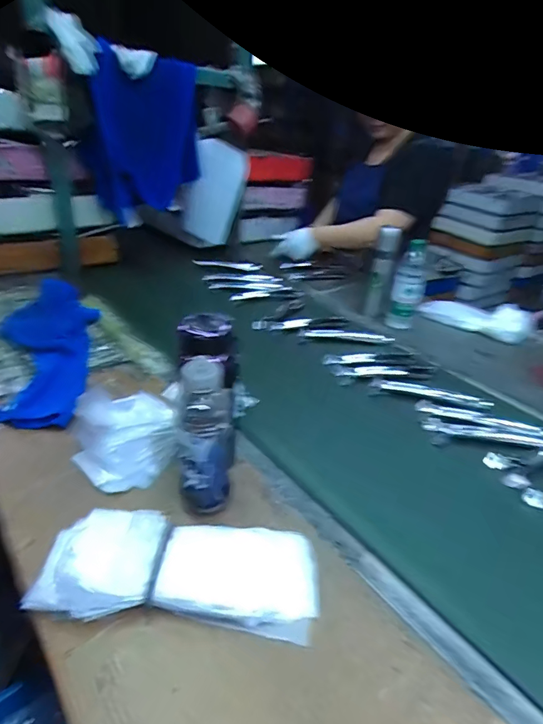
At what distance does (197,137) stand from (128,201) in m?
0.31

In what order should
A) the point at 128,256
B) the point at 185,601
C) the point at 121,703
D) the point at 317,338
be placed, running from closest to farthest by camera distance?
the point at 121,703 < the point at 185,601 < the point at 317,338 < the point at 128,256

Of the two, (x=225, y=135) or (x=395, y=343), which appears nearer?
(x=395, y=343)

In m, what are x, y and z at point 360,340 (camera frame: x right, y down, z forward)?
(0.214, -0.052, 1.034)

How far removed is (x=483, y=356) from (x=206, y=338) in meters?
0.75

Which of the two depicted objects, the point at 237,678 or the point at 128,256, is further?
the point at 128,256

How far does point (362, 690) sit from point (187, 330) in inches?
16.97

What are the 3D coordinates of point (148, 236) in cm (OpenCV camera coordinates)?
(-37.1, -37.9, 129.3)

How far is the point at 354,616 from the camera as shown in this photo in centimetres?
47.5

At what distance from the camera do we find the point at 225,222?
55.50 inches

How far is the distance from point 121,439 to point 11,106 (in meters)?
1.13

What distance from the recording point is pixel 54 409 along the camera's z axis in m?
0.74

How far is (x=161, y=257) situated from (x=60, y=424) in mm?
747

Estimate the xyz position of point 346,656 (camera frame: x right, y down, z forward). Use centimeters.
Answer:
(7.7, 30.3, 44.1)

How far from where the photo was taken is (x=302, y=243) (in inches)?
52.84

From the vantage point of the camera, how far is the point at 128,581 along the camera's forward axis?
0.47m

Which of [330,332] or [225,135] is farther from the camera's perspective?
[225,135]

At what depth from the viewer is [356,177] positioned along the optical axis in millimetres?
1499

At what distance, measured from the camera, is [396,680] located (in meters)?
0.42

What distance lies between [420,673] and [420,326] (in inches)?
33.54

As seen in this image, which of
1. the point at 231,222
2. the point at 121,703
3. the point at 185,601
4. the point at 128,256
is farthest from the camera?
the point at 231,222

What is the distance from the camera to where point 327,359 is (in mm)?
913

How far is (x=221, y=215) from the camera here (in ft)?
4.59
